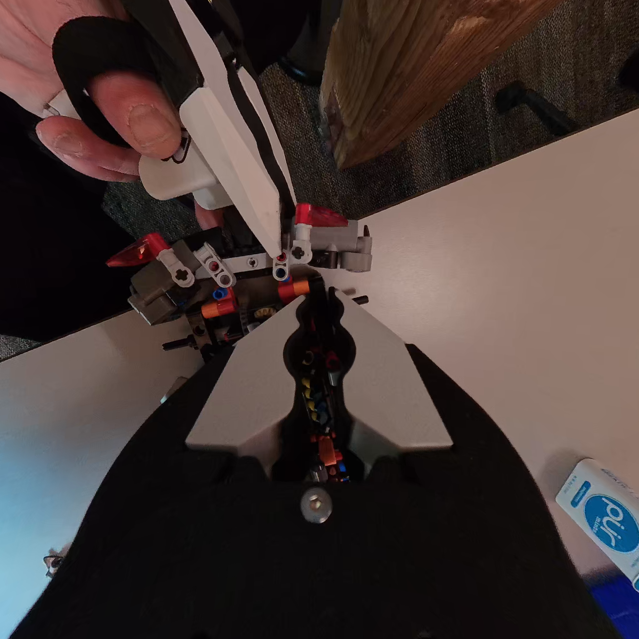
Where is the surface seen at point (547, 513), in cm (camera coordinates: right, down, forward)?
(4.4, 3.8, 5.2)

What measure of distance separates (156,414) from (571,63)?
131.4 centimetres

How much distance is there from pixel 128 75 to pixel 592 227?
25.1 centimetres

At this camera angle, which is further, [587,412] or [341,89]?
[341,89]

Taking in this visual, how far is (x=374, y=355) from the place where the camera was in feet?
0.296

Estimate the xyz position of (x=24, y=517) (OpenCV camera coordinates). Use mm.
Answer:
(-219, 147, 199)

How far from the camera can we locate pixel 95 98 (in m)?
0.104

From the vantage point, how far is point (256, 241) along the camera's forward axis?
5.18 inches

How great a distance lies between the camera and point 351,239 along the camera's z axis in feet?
0.421

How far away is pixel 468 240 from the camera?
0.162 meters

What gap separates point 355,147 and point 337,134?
94mm

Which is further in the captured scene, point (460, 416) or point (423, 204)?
point (423, 204)

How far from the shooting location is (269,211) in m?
0.119

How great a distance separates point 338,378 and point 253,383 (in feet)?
0.215

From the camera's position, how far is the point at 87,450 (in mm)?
186

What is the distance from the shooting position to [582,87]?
2.649 ft

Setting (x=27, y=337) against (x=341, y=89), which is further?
(x=341, y=89)

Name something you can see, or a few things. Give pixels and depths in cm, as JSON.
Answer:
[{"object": "wooden post", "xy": [397, 86], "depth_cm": 36.9}, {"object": "white table", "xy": [484, 259], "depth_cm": 16.7}]
